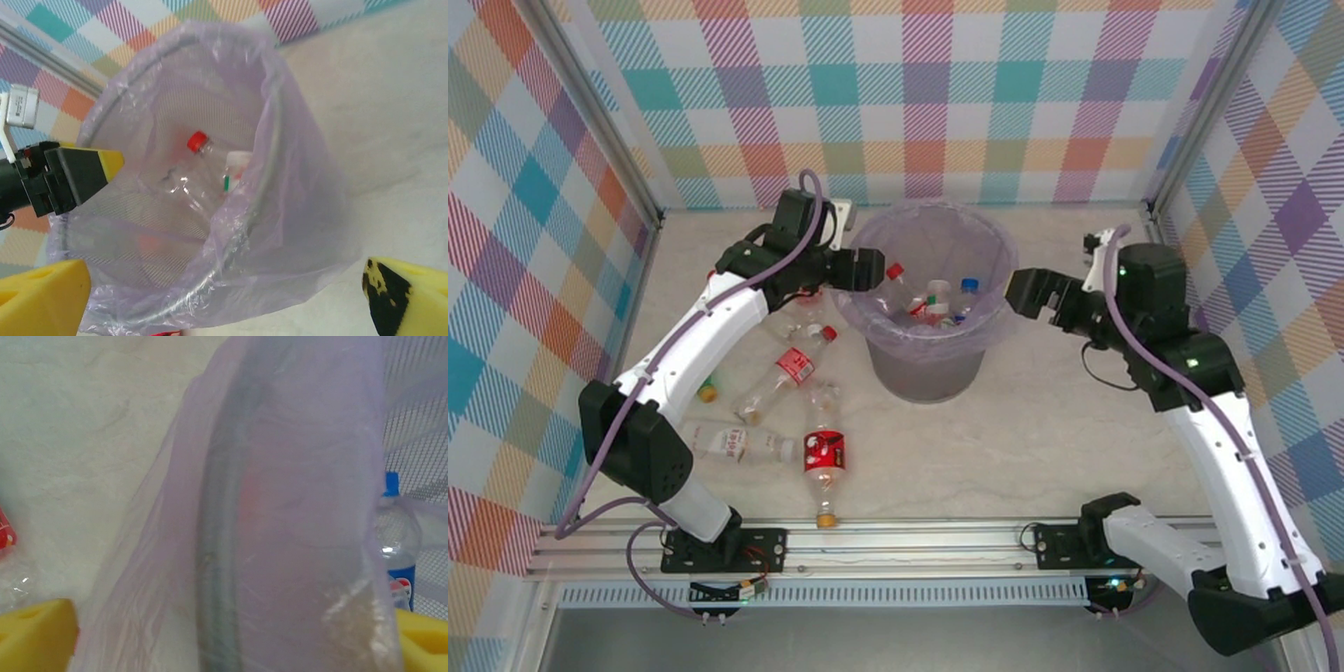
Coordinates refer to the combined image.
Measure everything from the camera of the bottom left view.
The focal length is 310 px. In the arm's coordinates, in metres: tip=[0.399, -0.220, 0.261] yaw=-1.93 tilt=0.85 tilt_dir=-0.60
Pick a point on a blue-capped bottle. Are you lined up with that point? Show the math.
Blue-capped bottle: at (397, 537)
Going straight down, the gripper lands at: (140, 615)
Error right in the picture ≈ 0.182 m
Error up in the picture ≈ 0.053 m
Picture right, in the arm's axes = (cos(yaw), sin(yaw)) = (cos(-1.93), sin(-1.93)) = (-0.352, -0.936)
Picture up, in the arm's axes = (-sin(yaw), cos(yaw)) = (0.936, -0.352)
Move = error right * picture right + error up * picture up = 0.182 * (-0.352, -0.936) + 0.053 * (0.936, -0.352) = (-0.014, -0.189) m
New position = tip + move = (0.399, -0.220) + (-0.014, -0.189) = (0.385, -0.409) m
Length of the move = sqrt((-0.014)^2 + (-0.189)^2) = 0.190 m
Lined up (within 0.02 m)? 0.190 >= 0.02, so no
